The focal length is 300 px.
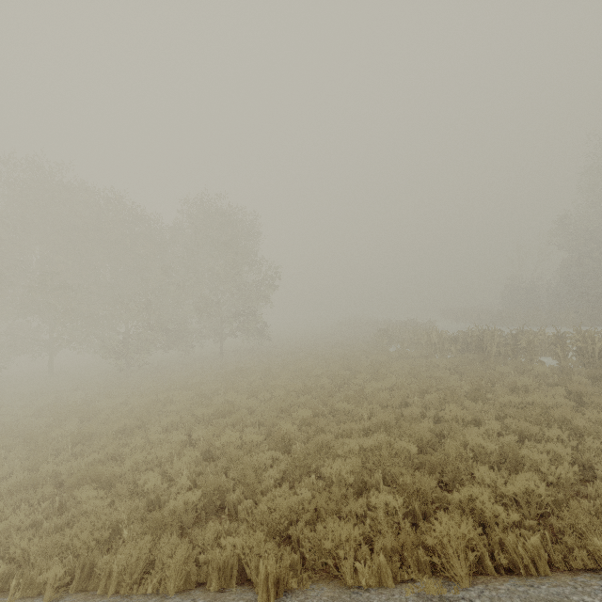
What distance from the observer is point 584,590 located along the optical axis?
3.30 metres

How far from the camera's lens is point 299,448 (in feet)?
24.7

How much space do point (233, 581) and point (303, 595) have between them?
1.11 metres

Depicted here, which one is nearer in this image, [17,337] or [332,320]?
[17,337]

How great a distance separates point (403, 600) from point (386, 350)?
19296mm

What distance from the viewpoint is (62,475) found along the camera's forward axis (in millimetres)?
7648

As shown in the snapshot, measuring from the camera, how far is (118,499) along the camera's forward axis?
6.26 metres

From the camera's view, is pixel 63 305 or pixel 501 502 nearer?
pixel 501 502

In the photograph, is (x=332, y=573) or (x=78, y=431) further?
(x=78, y=431)

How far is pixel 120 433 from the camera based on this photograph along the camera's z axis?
10961mm

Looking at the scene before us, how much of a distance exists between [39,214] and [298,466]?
2673 centimetres

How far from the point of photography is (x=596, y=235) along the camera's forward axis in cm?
2859

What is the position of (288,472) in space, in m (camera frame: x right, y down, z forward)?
(-0.29, 3.97, 6.97)

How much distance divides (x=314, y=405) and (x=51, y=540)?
7163mm

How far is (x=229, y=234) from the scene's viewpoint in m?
24.4

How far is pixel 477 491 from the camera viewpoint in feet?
15.8

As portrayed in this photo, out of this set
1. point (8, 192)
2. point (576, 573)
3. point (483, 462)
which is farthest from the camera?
point (8, 192)

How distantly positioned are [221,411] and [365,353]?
13423mm

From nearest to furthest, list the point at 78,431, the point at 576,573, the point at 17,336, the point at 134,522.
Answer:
the point at 576,573, the point at 134,522, the point at 78,431, the point at 17,336

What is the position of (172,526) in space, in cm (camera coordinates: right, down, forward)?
(-236, 414, 554)

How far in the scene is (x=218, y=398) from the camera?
12625mm

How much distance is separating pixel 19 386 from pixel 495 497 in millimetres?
29077

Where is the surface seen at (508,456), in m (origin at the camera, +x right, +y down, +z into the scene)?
(4.55, 3.41, 6.60)
